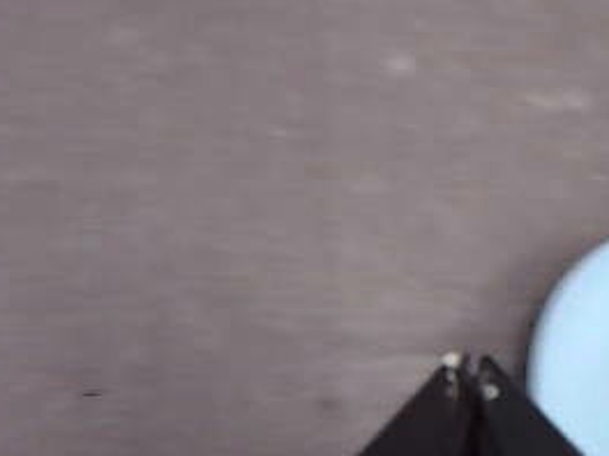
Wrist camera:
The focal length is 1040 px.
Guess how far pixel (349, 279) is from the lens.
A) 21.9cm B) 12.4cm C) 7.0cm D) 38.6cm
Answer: D
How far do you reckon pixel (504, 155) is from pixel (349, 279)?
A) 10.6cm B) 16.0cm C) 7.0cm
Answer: A
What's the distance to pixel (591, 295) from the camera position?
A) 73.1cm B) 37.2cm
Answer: B
